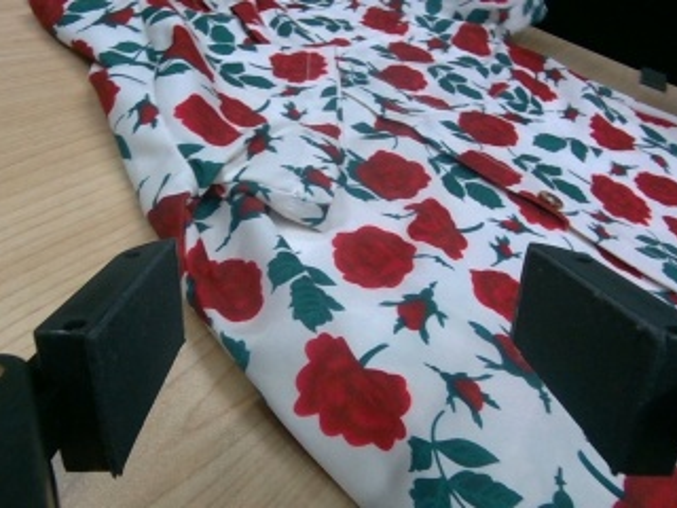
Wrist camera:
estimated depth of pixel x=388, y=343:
14.5 cm
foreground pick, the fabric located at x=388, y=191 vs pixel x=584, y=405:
pixel x=584, y=405
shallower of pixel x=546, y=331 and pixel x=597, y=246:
pixel x=546, y=331
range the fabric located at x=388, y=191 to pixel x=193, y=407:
12.2 cm
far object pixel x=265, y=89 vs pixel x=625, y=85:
pixel x=625, y=85
